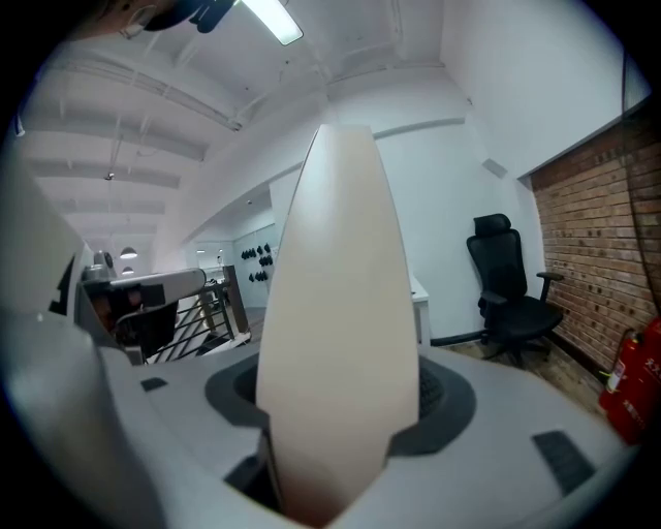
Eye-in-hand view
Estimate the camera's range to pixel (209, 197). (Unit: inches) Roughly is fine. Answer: 87 in
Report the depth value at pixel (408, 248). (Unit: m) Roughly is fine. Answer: 1.30 m
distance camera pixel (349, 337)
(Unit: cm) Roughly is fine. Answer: 6 cm
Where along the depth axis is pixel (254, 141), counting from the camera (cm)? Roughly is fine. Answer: 176 cm
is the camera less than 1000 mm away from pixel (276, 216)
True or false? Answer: false
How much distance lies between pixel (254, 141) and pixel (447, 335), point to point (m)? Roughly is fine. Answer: 3.36 m
